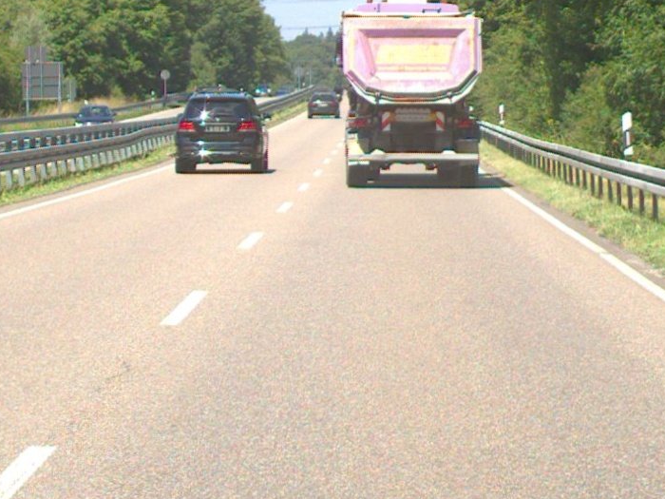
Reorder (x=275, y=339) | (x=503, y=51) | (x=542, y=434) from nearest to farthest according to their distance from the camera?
1. (x=542, y=434)
2. (x=275, y=339)
3. (x=503, y=51)

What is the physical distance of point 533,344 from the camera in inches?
798

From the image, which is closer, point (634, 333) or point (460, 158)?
point (634, 333)

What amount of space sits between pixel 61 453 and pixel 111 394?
2.88 meters

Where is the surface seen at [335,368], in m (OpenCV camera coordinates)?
(0.02, 0.67, 18.45)

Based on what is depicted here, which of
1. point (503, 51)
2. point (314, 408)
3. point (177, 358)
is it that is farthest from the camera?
point (503, 51)

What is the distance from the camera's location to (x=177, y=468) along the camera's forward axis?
44.4 ft

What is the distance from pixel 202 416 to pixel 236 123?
54071mm

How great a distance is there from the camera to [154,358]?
62.4ft

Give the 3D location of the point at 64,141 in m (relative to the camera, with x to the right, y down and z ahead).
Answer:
(-5.26, -2.11, 63.83)

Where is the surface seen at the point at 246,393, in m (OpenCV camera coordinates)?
(-0.45, 0.74, 16.95)

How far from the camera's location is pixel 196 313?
23013 mm

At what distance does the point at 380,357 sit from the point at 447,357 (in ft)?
1.32

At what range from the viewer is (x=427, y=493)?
498 inches

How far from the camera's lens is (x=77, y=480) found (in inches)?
510

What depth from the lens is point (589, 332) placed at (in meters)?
21.7

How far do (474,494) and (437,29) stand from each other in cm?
4566

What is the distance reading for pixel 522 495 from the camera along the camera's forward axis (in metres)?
12.7

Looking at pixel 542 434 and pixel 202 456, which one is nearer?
pixel 202 456

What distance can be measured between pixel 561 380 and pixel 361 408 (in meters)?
2.07

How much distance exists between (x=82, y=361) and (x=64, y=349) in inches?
35.1

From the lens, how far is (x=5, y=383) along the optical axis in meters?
17.3

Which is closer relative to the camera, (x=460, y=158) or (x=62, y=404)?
(x=62, y=404)
